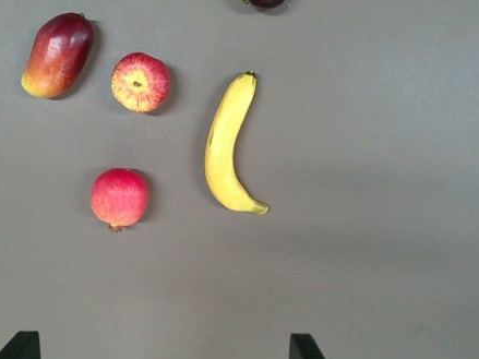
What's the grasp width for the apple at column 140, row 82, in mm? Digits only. 72
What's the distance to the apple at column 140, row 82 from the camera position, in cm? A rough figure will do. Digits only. 52
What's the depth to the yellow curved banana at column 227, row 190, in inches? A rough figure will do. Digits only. 22
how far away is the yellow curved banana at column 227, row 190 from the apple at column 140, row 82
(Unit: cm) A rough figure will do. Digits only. 18
